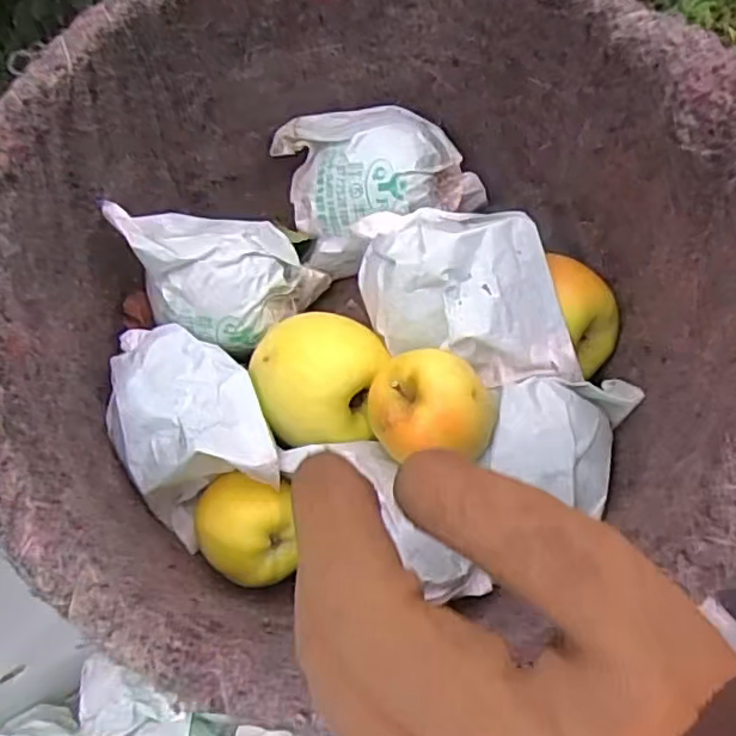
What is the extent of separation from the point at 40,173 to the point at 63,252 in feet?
0.160

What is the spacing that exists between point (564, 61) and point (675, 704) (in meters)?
0.347

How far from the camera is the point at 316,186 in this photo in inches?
18.09

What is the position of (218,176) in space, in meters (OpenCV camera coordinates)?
(-0.104, -0.133, 0.487)

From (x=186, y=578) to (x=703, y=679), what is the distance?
0.899ft

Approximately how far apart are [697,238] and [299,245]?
9.47 inches

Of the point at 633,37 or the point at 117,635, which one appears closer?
the point at 117,635

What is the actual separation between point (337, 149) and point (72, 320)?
0.633 ft

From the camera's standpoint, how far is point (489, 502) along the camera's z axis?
172 millimetres

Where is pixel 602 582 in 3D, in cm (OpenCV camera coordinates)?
(5.6, 5.1, 16.7)

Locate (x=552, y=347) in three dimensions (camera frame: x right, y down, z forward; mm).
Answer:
(105, -12, 400)

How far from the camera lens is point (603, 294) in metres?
0.423

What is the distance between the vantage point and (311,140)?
1.535 ft

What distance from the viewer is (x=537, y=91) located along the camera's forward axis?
42.7 centimetres

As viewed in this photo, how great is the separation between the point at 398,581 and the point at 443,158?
13.68 inches

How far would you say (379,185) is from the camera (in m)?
0.436

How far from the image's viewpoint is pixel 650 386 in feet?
1.284

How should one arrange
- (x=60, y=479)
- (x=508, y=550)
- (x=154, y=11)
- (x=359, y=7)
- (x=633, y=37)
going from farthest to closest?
(x=359, y=7), (x=154, y=11), (x=633, y=37), (x=60, y=479), (x=508, y=550)

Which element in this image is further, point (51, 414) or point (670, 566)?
point (51, 414)

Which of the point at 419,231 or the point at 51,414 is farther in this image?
the point at 419,231

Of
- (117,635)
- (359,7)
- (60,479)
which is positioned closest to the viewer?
(117,635)

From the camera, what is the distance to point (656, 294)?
0.400 meters

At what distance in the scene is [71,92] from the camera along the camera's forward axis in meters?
0.362
